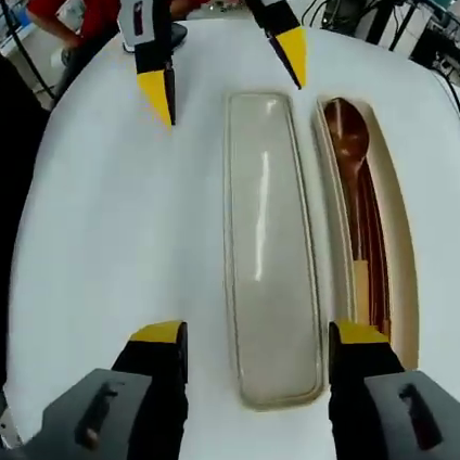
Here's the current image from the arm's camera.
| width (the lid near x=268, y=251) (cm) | 5.3 |
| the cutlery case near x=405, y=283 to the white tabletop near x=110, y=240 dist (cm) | 20.2 |
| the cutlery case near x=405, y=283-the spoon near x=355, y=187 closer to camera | cutlery case |
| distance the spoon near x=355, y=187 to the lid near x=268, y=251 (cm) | 7.5 |
